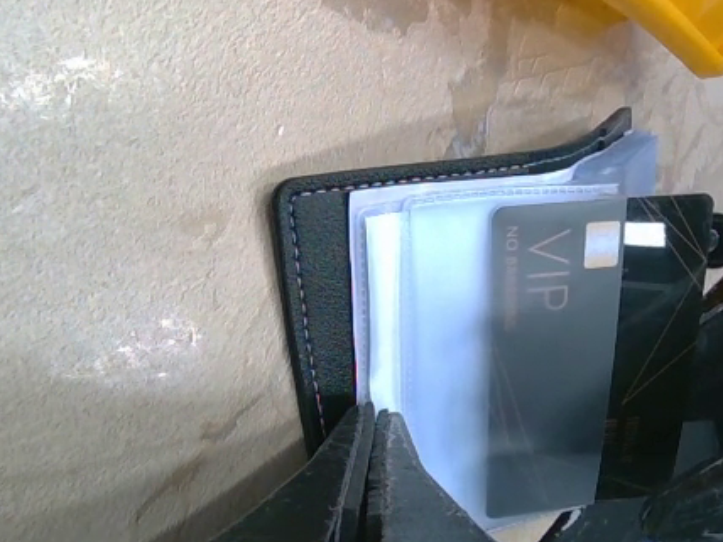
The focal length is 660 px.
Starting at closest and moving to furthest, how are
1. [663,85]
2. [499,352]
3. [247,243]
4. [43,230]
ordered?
[43,230] < [247,243] < [499,352] < [663,85]

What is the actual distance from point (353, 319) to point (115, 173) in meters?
0.055

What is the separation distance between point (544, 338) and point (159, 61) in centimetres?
10.2

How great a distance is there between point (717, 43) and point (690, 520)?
168 mm

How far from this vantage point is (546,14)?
0.678 feet

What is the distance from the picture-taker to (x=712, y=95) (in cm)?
33.2

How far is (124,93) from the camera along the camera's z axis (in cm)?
11.1

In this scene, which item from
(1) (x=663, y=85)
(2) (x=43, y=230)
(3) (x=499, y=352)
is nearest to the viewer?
(2) (x=43, y=230)

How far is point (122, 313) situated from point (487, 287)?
0.258 feet

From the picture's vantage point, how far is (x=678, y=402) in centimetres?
16.6

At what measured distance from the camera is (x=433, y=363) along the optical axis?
0.498 ft

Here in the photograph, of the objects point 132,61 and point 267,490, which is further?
point 267,490

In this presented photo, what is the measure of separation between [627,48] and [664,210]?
0.133m

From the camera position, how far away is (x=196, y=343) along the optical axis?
0.399 ft

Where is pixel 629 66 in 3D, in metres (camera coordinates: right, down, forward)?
(0.104, -0.079, 0.253)

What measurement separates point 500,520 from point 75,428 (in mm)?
113

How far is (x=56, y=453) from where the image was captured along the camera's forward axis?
105 millimetres

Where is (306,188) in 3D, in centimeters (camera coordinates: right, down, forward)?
(-1.1, -1.6, 13.2)

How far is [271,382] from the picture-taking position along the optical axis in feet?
0.441

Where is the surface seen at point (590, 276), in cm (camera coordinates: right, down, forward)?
(5.4, 0.1, 15.1)

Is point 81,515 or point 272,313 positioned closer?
point 81,515

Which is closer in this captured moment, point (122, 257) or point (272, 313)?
point (122, 257)

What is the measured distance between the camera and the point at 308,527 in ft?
0.268
